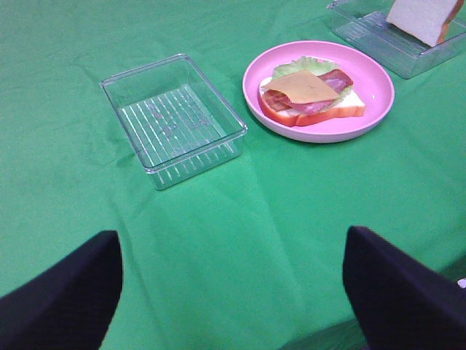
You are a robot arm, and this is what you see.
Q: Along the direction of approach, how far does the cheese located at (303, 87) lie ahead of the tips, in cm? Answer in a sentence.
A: Along where the gripper points, the separation between its tips and the cheese located at (303, 87) is 40.7 cm.
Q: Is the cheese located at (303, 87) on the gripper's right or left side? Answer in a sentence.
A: To reach the cheese located at (303, 87), the hand has to go right.
